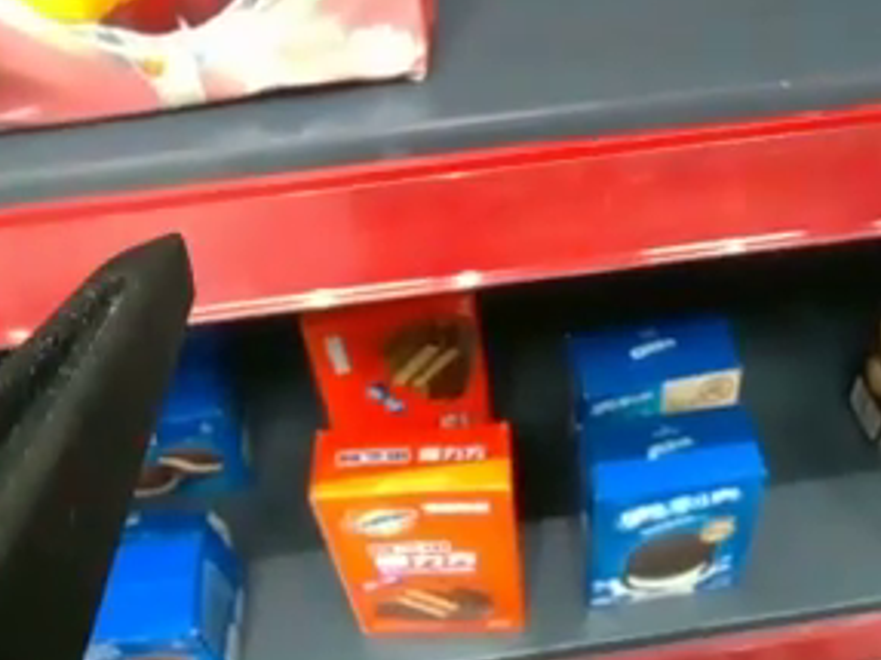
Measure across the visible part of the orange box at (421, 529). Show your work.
True span ≈ 9.7 cm
Opposite edges: (324, 533), (518, 527)
Span in the image = √((518 - 324)² + (533 - 527)²) = 194 px
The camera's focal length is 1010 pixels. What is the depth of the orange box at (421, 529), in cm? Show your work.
Distance = focal length · true span / span in the image = 1010 · 9.7 / 194 = 50.5 cm
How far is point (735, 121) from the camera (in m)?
0.291
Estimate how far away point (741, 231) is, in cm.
30.5
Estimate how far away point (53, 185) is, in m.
0.274
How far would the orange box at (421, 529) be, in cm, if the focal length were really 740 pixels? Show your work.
Distance = focal length · true span / span in the image = 740 · 9.7 / 194 = 37.0 cm
